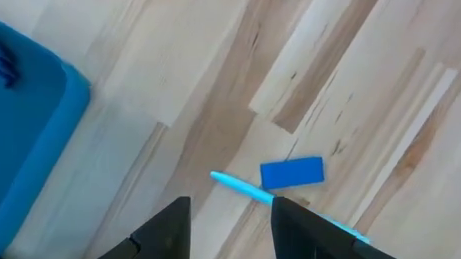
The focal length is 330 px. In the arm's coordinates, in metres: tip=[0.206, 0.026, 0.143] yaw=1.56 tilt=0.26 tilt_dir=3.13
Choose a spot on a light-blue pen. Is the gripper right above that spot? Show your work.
Light-blue pen: at (223, 178)
Spot straight below the gripper: (220, 162)
Gap right in the image ≈ 0.002 m
Gap up in the image ≈ -0.012 m
Image right, in the arm's axes = (cos(yaw), sin(yaw)) = (cos(1.56), sin(1.56)) = (0.011, 1.000)
Image up, in the arm's axes = (-sin(yaw), cos(yaw)) = (-1.000, 0.011)
Move = gap right · image right + gap up · image up = 0.002 · (0.011, 1.000) + (-0.012) · (-1.000, 0.011) = (0.012, 0.002) m
Target = tip + move = (0.206, 0.026) + (0.012, 0.002) = (0.218, 0.028) m
Distance to move = √(0.012² + 0.002²) = 0.012 m
Lined up (within 0.02 m)? 0.012 < 0.02, so yes
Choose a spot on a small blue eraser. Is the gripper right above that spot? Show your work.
Small blue eraser: at (299, 172)
Spot straight below the gripper: (220, 162)
Gap right in the image ≈ 0.065 m
Gap up in the image ≈ -0.008 m
Image right, in the arm's axes = (cos(yaw), sin(yaw)) = (cos(1.56), sin(1.56)) = (0.011, 1.000)
Image up, in the arm's axes = (-sin(yaw), cos(yaw)) = (-1.000, 0.011)
Move = gap right · image right + gap up · image up = 0.065 · (0.011, 1.000) + (-0.008) · (-1.000, 0.011) = (0.009, 0.065) m
Target = tip + move = (0.206, 0.026) + (0.009, 0.065) = (0.215, 0.091) m
Distance to move = √(0.009² + 0.065²) = 0.066 m
Lined up (within 0.02 m)? 0.066 ≥ 0.02, so no
